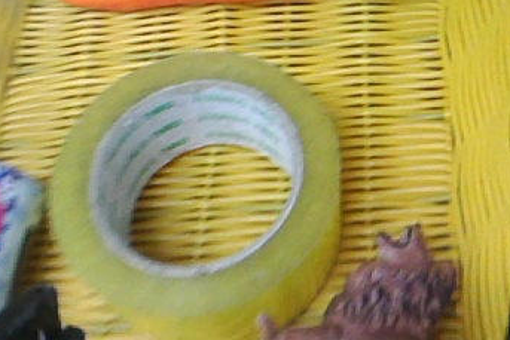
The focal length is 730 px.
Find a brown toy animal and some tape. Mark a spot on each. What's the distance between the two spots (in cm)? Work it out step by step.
Brown toy animal: at (376, 331), depth ~ 25.4 cm
Tape: at (198, 98), depth ~ 30.5 cm
Gap in the image plane ~ 10.7 cm
Depth gap = 30.5 - 25.4 = 5.1 cm
Total distance = sqrt(gap in the image plane**2 + depth gap**2) = sqrt(10.7**2 + 5.1**2) = 11.9 cm
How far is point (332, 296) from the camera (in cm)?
29.6
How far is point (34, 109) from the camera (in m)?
0.36
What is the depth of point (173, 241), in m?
0.32
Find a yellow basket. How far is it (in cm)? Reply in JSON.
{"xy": [439, 67], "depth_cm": 34.4}
